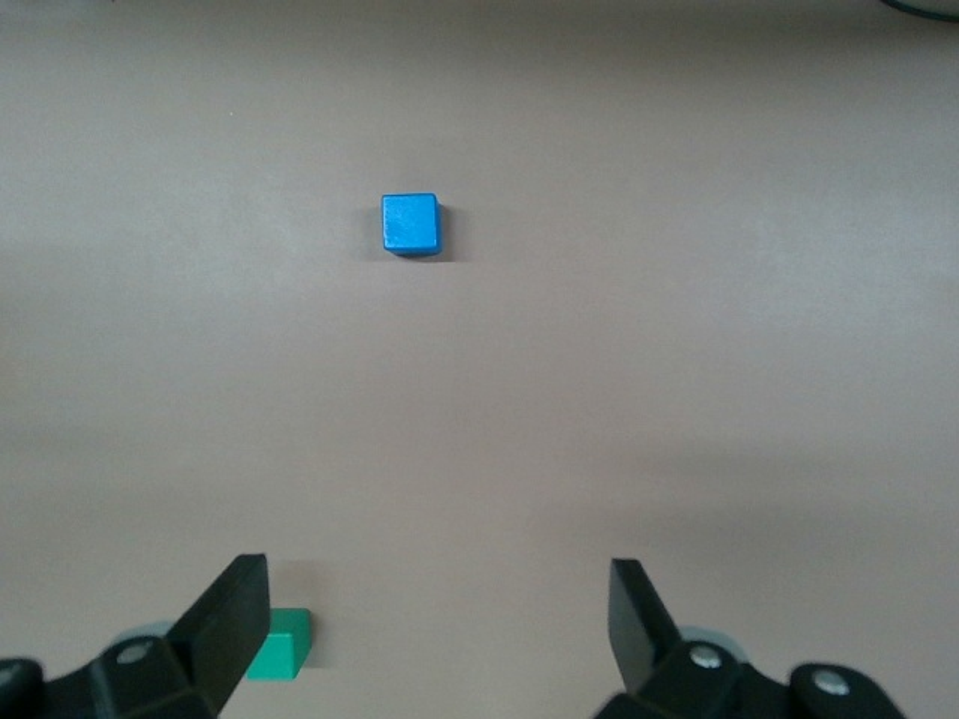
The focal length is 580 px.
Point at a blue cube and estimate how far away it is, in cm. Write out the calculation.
Pixel: (408, 223)
Endpoints: (412, 193), (412, 256)
Span in the image = 256 - 193 = 63 px
Real span ≈ 5.6 cm
Depth = focal length * real span / span in the image = 580 * 5.6 / 63 = 51.6 cm
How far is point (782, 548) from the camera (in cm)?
58.9
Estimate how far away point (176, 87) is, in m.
0.562
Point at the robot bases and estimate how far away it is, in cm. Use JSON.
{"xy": [203, 637], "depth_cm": 11.4}
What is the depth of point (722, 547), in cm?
59.0
